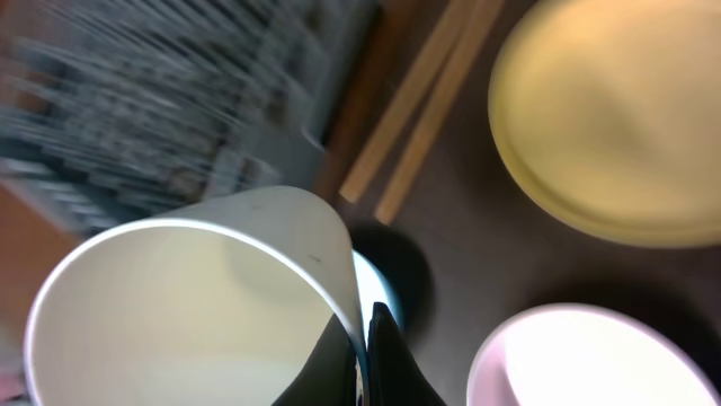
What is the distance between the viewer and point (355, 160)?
336mm

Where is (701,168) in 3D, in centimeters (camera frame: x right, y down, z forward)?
(21.3, -2.0, 22.4)

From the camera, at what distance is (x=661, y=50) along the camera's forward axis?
244 mm

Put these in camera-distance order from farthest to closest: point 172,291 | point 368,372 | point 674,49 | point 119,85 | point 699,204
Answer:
point 119,85 > point 674,49 > point 699,204 > point 172,291 > point 368,372

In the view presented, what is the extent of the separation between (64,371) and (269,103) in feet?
0.73

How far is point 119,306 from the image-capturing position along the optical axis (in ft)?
0.36

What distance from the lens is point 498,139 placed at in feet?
0.88

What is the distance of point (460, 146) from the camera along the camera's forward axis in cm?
29.6

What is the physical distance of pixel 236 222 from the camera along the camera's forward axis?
3.12 inches

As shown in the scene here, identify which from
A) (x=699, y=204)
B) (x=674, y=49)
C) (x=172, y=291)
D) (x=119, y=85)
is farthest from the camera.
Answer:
(x=119, y=85)

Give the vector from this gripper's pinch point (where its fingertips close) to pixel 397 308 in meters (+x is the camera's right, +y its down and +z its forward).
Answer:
(0.031, 0.049, 0.191)

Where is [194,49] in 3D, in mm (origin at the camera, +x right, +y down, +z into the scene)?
(-202, -188, 450)

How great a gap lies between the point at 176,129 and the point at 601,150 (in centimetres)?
43.1

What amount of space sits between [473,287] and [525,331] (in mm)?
51

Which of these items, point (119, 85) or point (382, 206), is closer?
point (382, 206)

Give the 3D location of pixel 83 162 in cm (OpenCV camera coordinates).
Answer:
(-38.5, -5.4, 51.0)

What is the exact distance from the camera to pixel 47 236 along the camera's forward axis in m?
0.56

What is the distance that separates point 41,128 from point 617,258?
0.73 meters

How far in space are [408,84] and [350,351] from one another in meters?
0.29

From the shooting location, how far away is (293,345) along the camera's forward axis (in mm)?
138

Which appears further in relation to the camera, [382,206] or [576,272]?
[382,206]

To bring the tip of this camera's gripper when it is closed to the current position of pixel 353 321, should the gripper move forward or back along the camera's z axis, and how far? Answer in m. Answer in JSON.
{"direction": "back", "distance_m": 0.020}

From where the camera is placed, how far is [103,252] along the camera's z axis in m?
0.09

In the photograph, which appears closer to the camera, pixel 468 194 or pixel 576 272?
pixel 576 272

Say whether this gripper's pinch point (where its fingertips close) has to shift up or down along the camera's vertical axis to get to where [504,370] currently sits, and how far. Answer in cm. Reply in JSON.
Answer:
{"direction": "down", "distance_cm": 8.0}

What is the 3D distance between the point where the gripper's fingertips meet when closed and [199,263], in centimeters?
6.9

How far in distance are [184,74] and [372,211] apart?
1.016 ft
